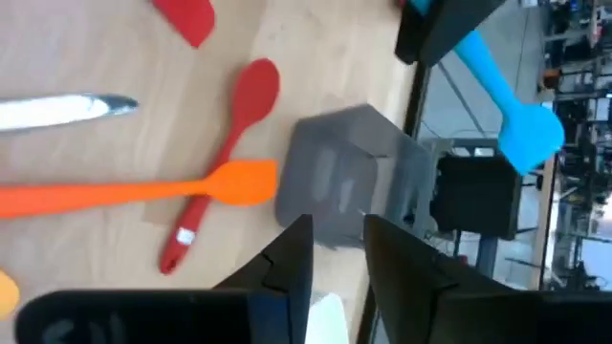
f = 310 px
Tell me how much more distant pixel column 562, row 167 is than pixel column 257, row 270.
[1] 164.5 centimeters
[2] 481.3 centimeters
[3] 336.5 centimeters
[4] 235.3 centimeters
4
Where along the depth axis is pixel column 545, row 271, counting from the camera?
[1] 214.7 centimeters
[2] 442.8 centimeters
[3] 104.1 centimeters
1
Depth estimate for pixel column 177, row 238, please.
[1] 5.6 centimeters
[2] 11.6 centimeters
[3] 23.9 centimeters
3
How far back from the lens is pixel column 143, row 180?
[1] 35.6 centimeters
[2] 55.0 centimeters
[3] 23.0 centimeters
3
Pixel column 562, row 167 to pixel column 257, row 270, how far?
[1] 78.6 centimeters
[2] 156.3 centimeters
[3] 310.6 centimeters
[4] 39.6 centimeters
3
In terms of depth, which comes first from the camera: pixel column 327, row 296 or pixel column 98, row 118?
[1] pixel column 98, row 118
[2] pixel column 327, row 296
1
